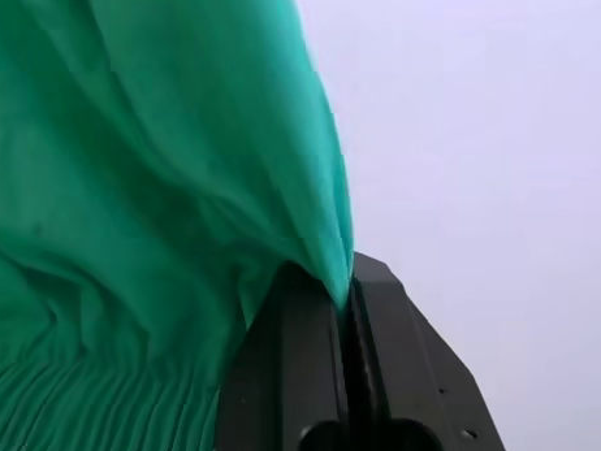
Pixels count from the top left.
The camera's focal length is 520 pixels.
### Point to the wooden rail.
not in the image

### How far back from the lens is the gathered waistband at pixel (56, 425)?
3.8 inches

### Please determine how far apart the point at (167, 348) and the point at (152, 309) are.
0.4 inches

